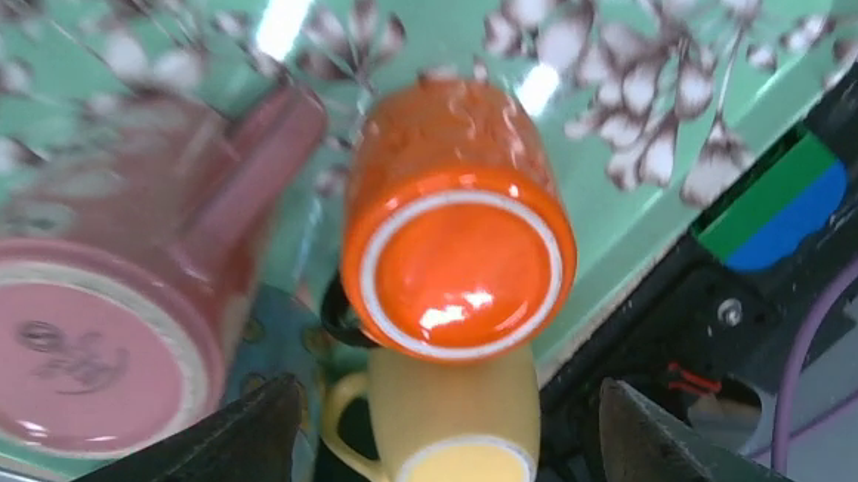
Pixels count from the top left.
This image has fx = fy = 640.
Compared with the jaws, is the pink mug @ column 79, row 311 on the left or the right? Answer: Left.
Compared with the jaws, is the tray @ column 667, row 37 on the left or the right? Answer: Right.
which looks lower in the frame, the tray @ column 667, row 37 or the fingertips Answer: The fingertips.
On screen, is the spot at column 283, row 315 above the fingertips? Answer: Yes.
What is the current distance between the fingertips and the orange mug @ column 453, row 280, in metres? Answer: Roughly 0.076 m.
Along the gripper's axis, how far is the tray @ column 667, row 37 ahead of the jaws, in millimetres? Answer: Roughly 173 mm.
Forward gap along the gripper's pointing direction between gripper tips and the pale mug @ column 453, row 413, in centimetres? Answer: Roughly 4.6 cm.
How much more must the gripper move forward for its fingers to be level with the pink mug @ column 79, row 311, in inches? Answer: Roughly 1.2 in.
